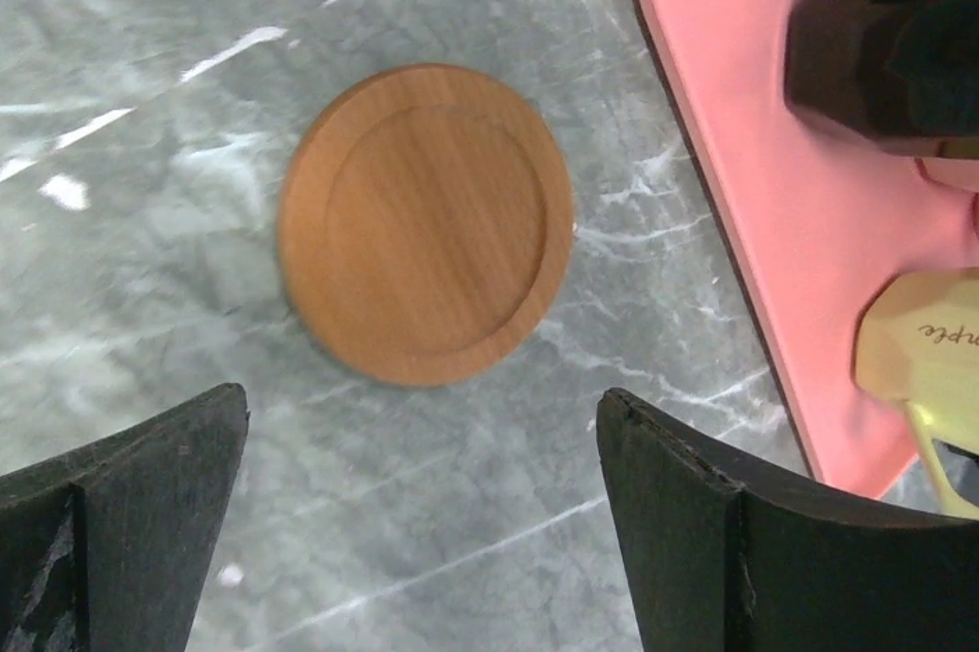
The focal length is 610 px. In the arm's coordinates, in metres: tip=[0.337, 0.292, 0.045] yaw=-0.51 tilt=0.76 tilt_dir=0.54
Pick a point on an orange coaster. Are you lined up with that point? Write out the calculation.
Orange coaster: pixel (426, 222)
Spot straight below the gripper: (385, 371)
Error right in the image ≈ 0.013 m
Error up in the image ≈ 0.042 m
Image right, in the arm's axes = (cos(yaw), sin(yaw)) = (cos(-0.51), sin(-0.51)) = (0.873, -0.488)
Image up, in the arm's axes = (-sin(yaw), cos(yaw)) = (0.488, 0.873)
Move = error right · image right + error up · image up = 0.013 · (0.873, -0.488) + 0.042 · (0.488, 0.873) = (0.032, 0.030) m
Goal = tip + move = (0.337, 0.292) + (0.032, 0.030) = (0.369, 0.322) m
Distance to move = √(0.032² + 0.030²) = 0.044 m
Lined up (within 0.02 m)? 0.044 ≥ 0.02, so no
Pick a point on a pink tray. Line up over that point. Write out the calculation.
Pink tray: pixel (837, 219)
Spot straight below the gripper: (385, 371)
Error right in the image ≈ 0.207 m
Error up in the image ≈ 0.038 m
Image right, in the arm's axes = (cos(yaw), sin(yaw)) = (cos(-0.51), sin(-0.51)) = (0.873, -0.488)
Image up, in the arm's axes = (-sin(yaw), cos(yaw)) = (0.488, 0.873)
Move = error right · image right + error up · image up = 0.207 · (0.873, -0.488) + 0.038 · (0.488, 0.873) = (0.199, -0.068) m
Goal = tip + move = (0.337, 0.292) + (0.199, -0.068) = (0.536, 0.224) m
Distance to move = √(0.199² + (-0.068)²) = 0.210 m
Lined up before the move (within 0.02 m)? 0.210 ≥ 0.02, so no
